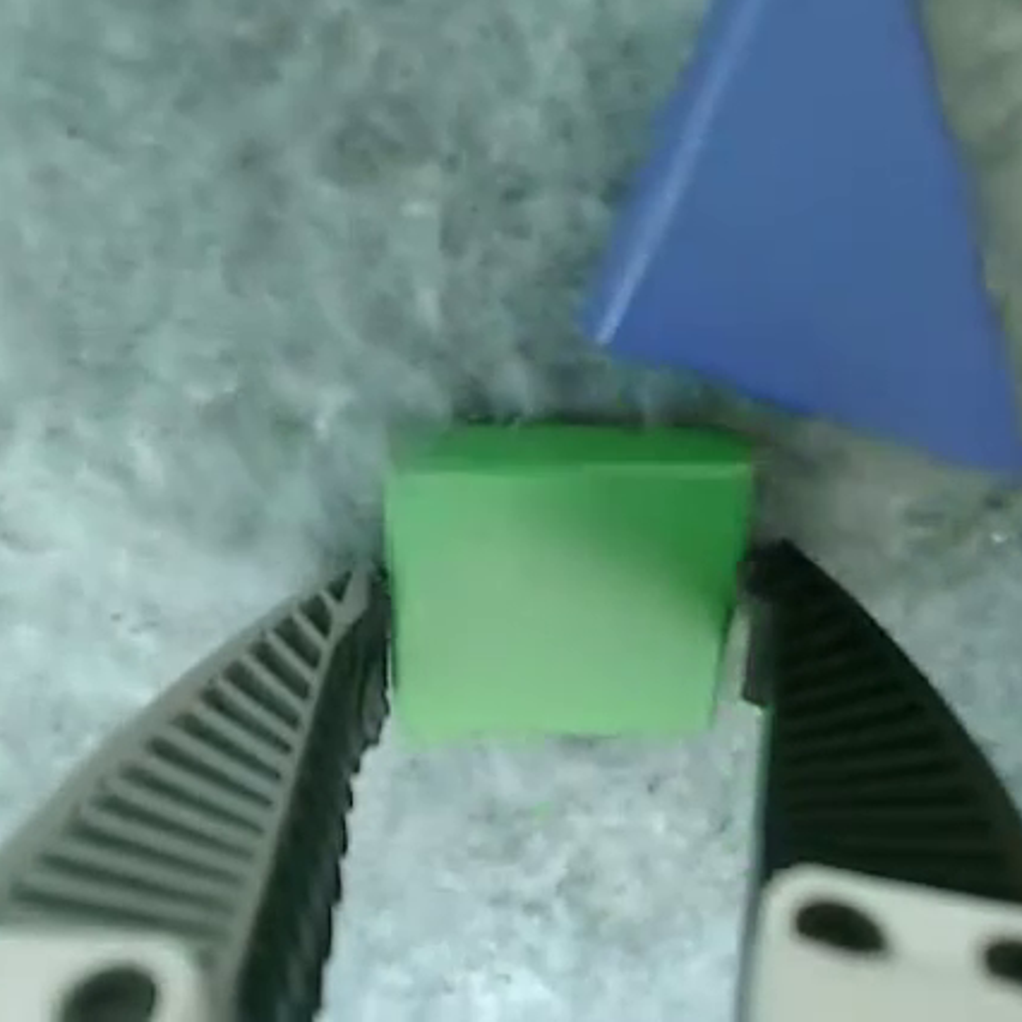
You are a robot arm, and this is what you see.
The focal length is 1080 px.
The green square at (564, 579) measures 3.5 cm across.
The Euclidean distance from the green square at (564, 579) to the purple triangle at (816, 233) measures 4.1 cm.
